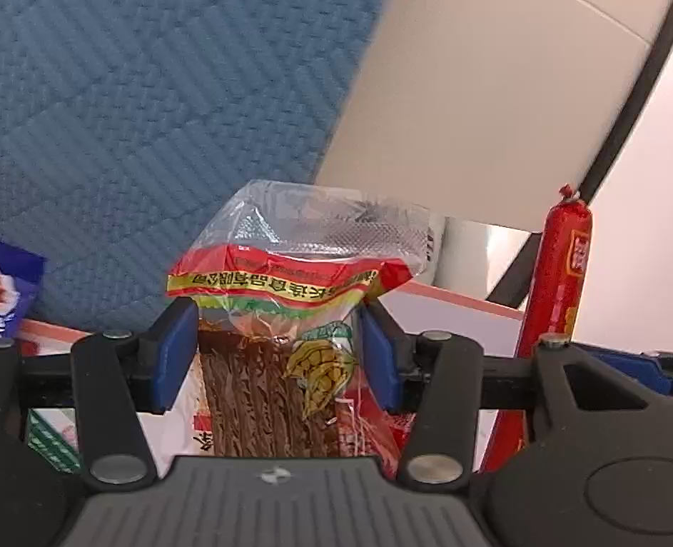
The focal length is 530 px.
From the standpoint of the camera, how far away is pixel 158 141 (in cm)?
34.2

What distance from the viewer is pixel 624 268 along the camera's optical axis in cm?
69.0

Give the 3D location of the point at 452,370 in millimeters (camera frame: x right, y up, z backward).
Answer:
(21, -18, -95)

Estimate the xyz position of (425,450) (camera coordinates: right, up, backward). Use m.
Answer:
(0.013, -0.025, -0.071)

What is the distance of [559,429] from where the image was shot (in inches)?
2.89

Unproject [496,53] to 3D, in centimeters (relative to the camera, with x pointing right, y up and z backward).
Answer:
(13.2, 17.2, -39.7)

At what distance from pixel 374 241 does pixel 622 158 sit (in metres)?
0.695

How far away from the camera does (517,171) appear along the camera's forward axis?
492 millimetres

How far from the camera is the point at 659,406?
75 millimetres

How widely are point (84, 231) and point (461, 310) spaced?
0.363m

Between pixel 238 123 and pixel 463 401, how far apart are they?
0.977 ft

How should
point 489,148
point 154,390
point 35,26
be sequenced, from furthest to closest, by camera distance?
point 489,148, point 35,26, point 154,390

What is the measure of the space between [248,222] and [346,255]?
31 millimetres

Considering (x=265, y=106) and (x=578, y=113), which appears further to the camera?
(x=578, y=113)

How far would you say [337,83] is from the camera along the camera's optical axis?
0.332 meters

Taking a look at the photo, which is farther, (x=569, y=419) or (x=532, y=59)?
(x=532, y=59)

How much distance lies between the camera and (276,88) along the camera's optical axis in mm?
330

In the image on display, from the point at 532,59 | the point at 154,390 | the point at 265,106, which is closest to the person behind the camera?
the point at 154,390

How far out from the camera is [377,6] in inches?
11.76

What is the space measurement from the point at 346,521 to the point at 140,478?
0.026 metres

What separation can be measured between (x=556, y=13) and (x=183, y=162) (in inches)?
12.79

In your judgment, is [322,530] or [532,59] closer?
[322,530]

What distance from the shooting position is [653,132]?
2.143 ft
